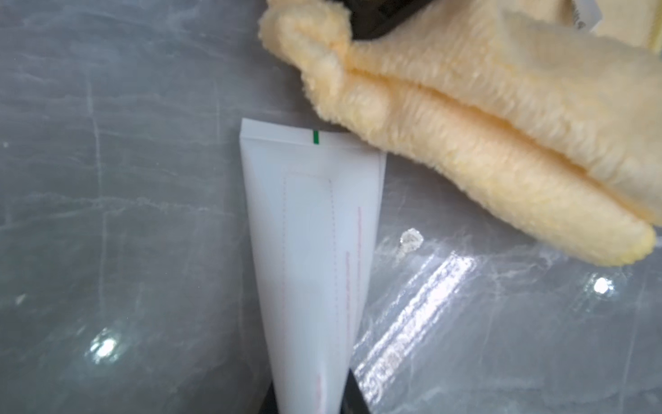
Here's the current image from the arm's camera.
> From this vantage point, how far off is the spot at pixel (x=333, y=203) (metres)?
0.089
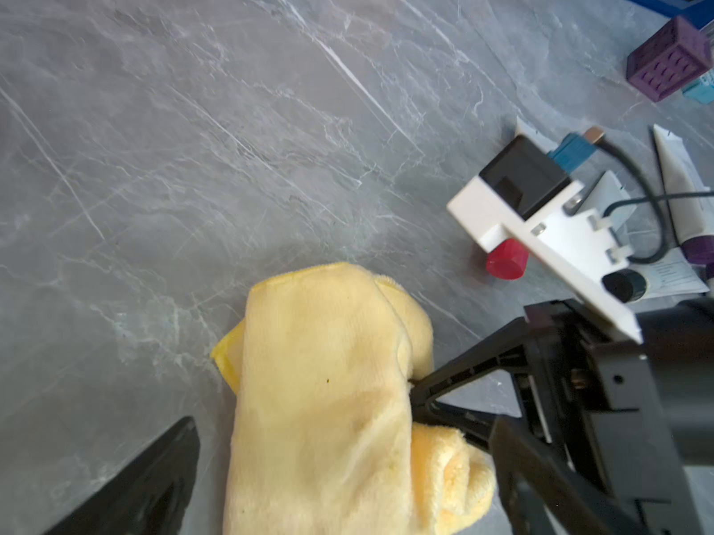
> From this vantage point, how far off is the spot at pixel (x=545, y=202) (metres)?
0.135
